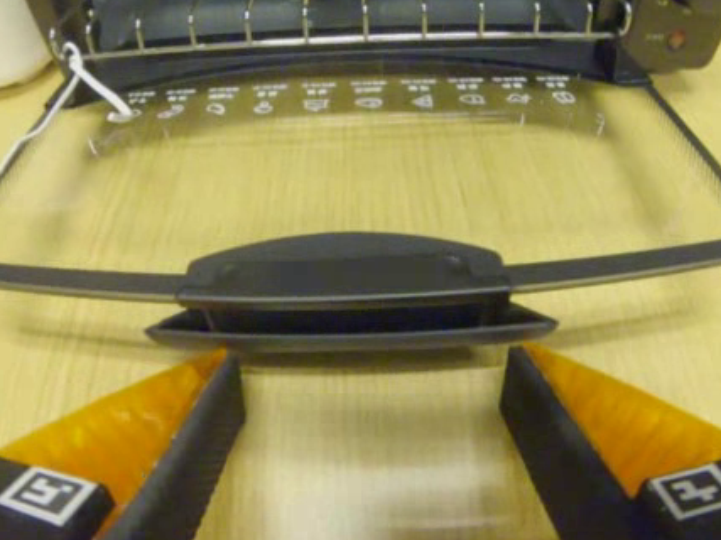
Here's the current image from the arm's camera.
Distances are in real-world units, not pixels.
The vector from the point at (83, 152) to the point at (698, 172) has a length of 24.8 cm.
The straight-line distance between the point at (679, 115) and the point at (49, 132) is 28.0 cm.
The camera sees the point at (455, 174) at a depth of 18.8 cm.
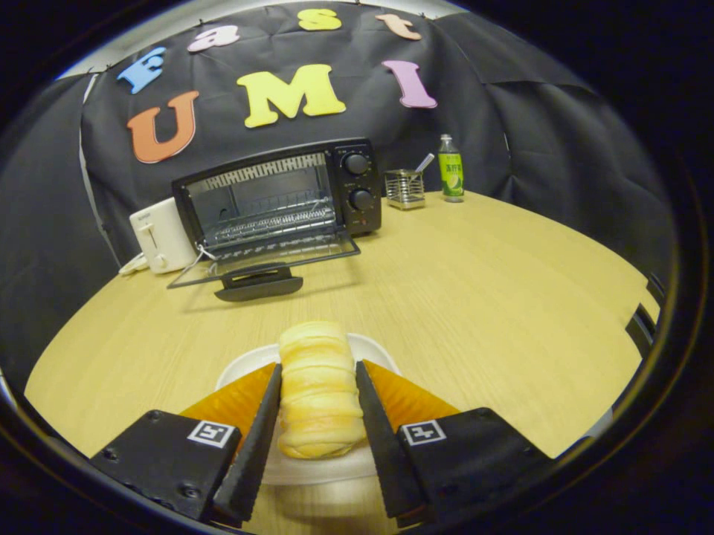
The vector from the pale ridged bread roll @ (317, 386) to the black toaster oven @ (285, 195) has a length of 47.8 cm.
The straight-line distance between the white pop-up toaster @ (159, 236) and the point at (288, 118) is 56.2 cm.
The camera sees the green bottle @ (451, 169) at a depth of 49.0 cm.
